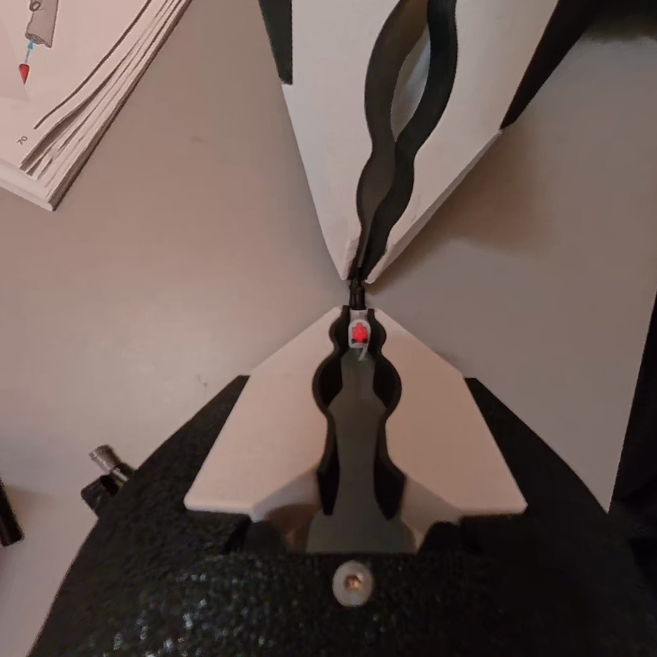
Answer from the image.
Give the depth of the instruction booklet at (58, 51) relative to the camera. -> 15.5 centimetres.
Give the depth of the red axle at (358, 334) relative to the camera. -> 12.5 centimetres.
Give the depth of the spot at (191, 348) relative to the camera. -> 14.7 centimetres.
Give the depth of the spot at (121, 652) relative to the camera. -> 4.3 centimetres.
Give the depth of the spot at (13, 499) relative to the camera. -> 13.3 centimetres.
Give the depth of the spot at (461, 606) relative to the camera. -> 4.4 centimetres.
